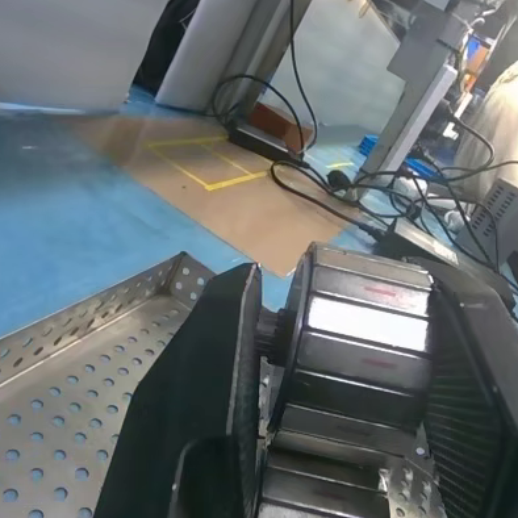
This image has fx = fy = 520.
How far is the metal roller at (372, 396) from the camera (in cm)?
8.2
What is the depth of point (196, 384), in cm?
6.5
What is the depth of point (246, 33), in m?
0.96
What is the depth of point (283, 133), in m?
1.02
